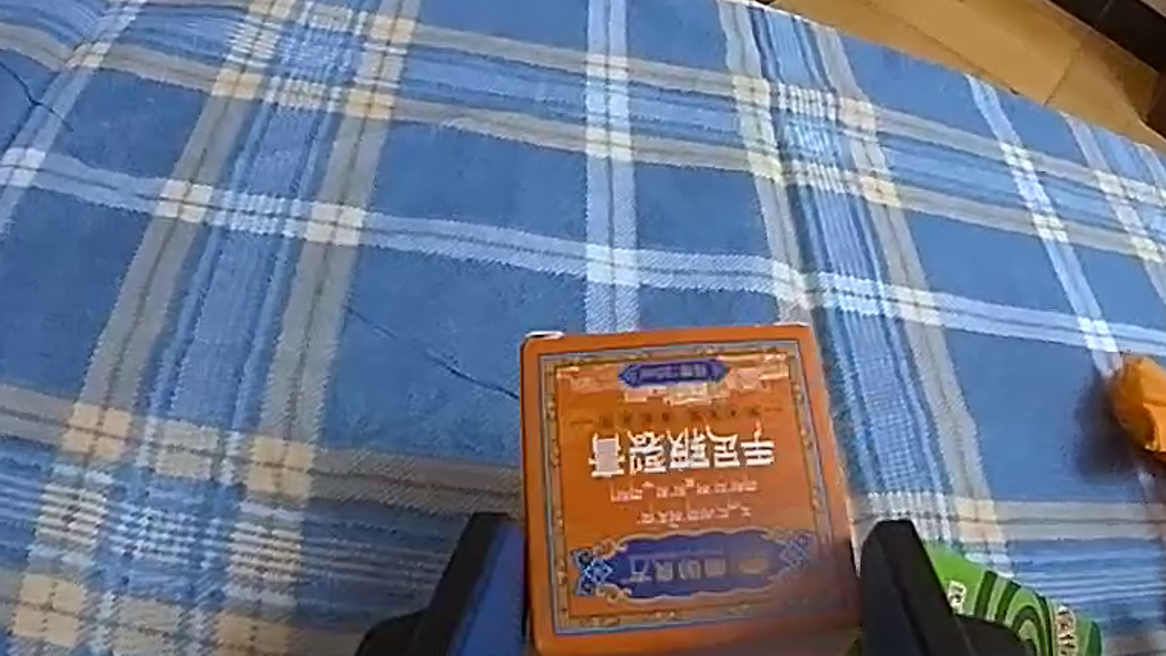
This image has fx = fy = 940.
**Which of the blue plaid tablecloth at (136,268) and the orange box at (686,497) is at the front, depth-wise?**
The orange box

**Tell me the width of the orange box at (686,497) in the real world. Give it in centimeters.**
About 4.4 cm

